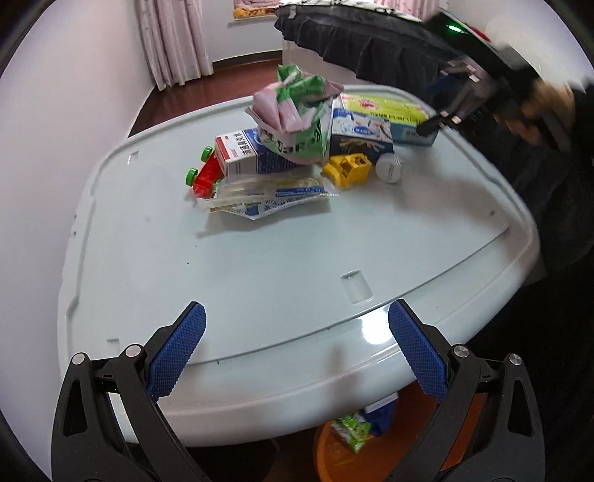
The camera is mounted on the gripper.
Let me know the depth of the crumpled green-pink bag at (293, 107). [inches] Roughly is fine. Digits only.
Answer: 6
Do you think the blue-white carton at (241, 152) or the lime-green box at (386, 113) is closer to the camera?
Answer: blue-white carton
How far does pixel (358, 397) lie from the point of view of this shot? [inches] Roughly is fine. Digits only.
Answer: 5
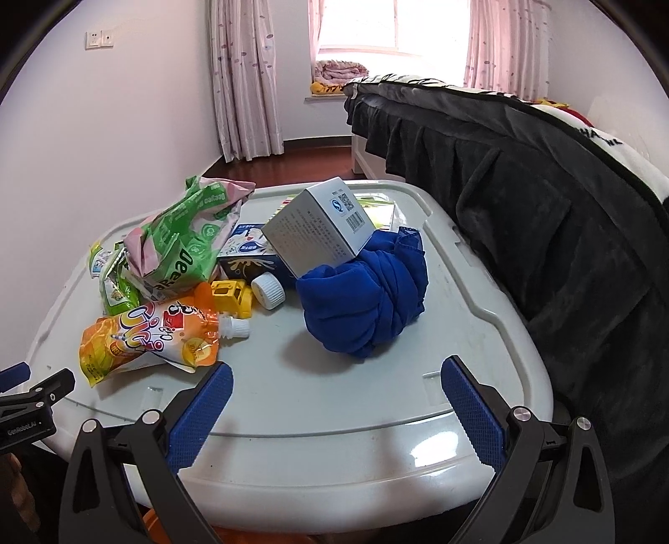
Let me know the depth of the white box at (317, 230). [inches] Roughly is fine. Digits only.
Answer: 7
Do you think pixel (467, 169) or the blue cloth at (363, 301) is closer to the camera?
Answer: blue cloth at (363, 301)
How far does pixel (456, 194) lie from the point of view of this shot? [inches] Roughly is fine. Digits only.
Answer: 14
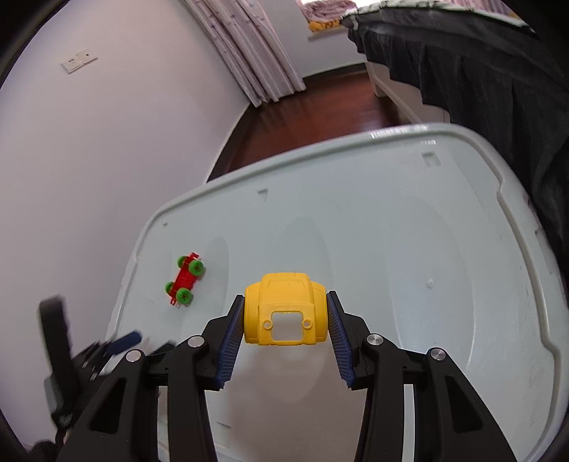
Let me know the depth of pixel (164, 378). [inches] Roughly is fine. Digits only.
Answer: 2
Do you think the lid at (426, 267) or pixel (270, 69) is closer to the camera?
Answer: lid at (426, 267)
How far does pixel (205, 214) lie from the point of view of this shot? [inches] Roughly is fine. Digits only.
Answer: 13
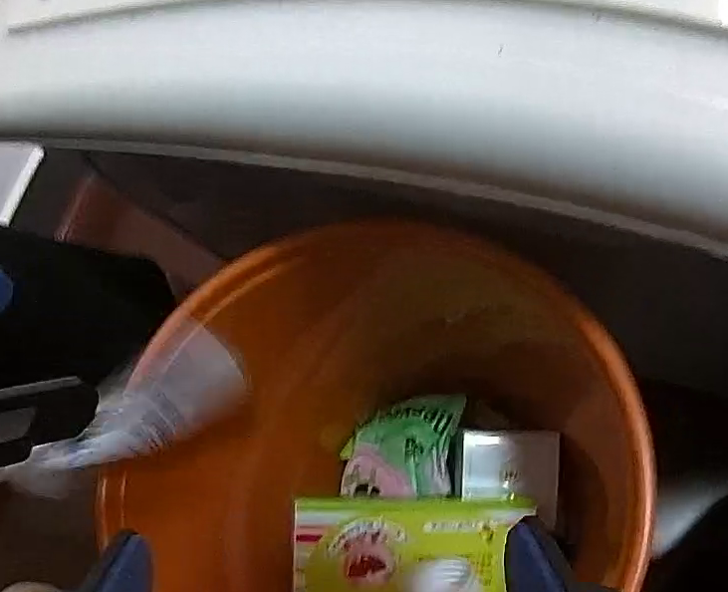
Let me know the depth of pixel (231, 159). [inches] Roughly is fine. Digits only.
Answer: 9
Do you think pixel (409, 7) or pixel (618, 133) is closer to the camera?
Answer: pixel (618, 133)
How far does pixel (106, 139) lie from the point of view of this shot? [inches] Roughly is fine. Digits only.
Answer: 10
